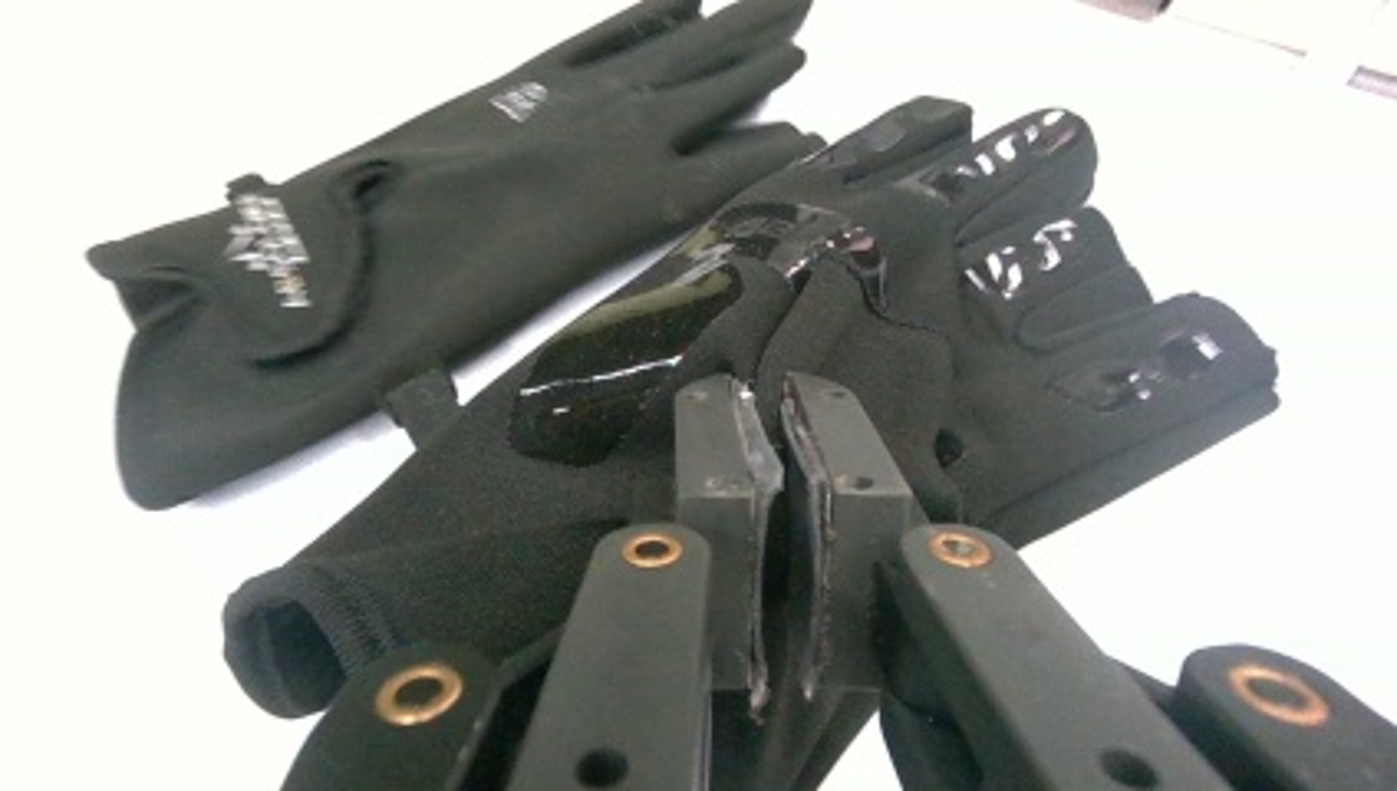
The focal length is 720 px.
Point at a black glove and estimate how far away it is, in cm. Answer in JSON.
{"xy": [367, 268], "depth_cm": 16.8}
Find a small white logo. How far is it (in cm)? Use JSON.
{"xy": [265, 248], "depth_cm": 17.0}
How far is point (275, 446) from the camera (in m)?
0.15
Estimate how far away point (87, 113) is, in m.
0.23
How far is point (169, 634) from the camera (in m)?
0.14
